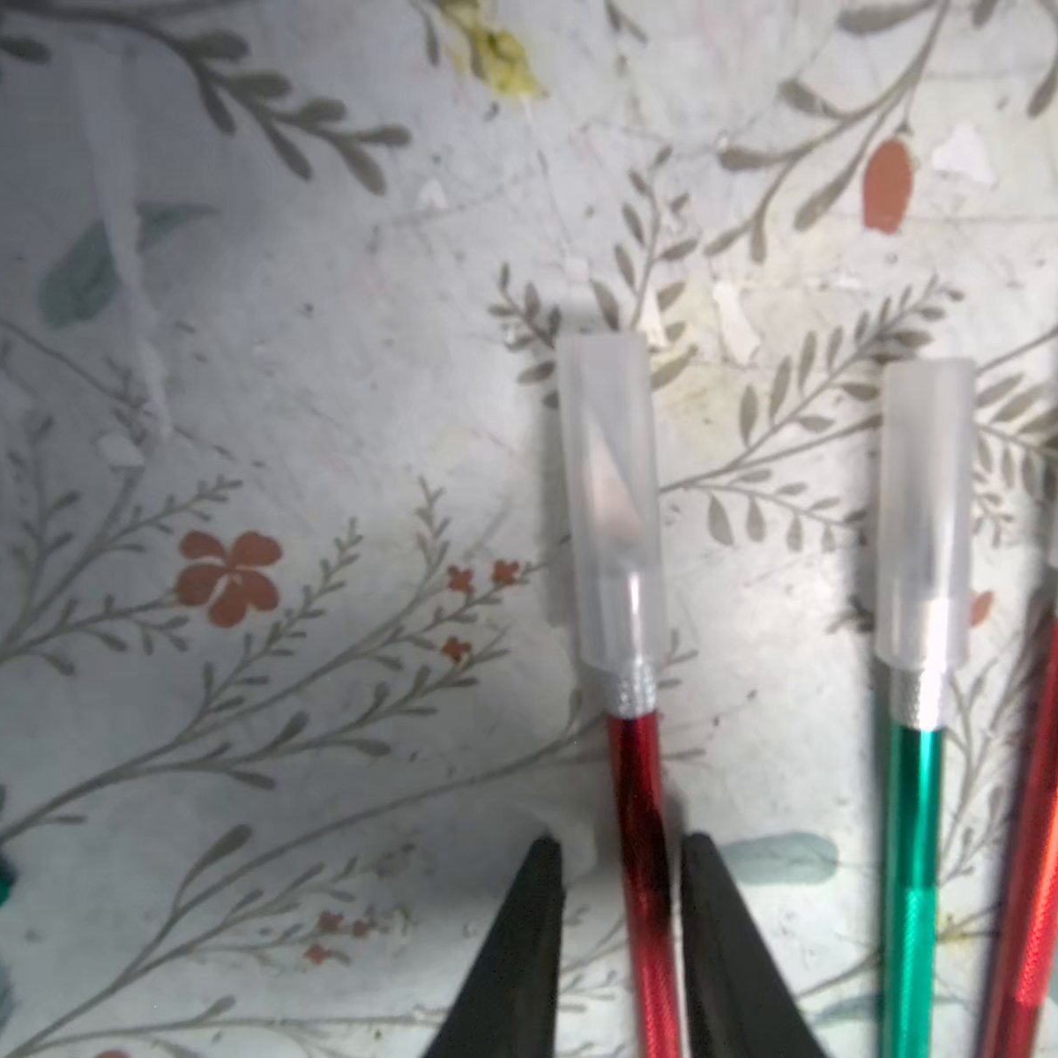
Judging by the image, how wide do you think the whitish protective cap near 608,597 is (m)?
It's about 0.01m across.
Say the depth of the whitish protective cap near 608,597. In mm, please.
Looks like 80mm.
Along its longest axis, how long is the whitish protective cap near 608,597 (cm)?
Roughly 4cm at its longest.
